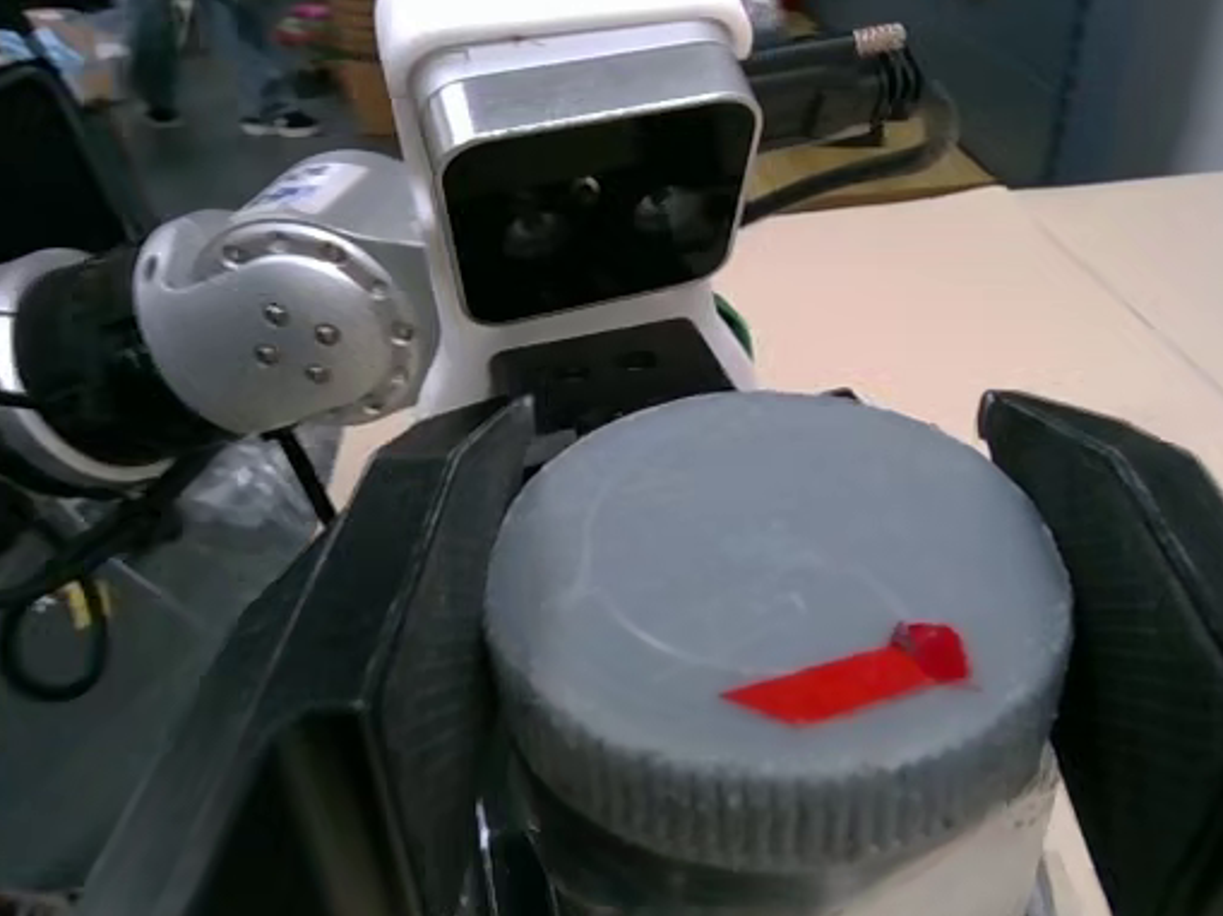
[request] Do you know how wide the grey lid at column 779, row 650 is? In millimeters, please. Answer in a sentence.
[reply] The grey lid at column 779, row 650 is roughly 44 millimeters across.
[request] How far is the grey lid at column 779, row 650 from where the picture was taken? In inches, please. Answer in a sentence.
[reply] Relative to the camera, the grey lid at column 779, row 650 sits at a depth of 3 inches.
